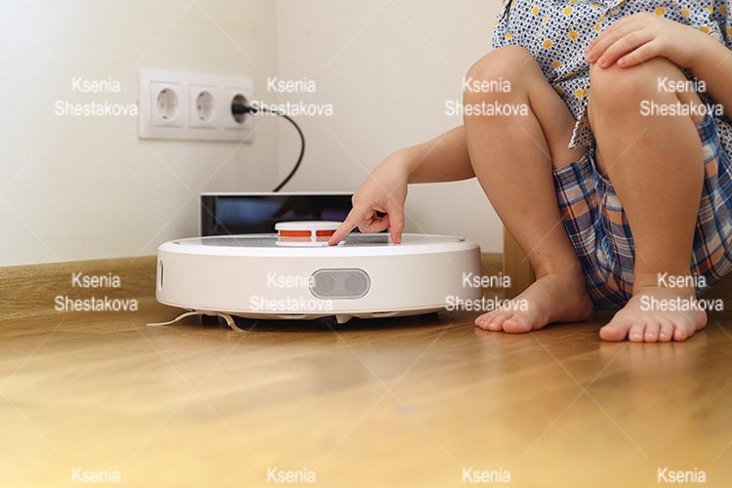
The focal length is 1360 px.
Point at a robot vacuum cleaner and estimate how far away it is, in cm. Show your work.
Location: (314, 274)
Opposite edges: (159, 274), (478, 274)
Size in pixels = 478 − 159 = 319 px
Physical size ≈ 35.0 cm
Distance = focal length × physical size ÷ size in pixels = 1360 × 35.0 ÷ 319 = 149.2 cm
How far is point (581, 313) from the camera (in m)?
1.56
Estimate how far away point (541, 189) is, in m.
1.53
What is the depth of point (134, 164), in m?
1.80
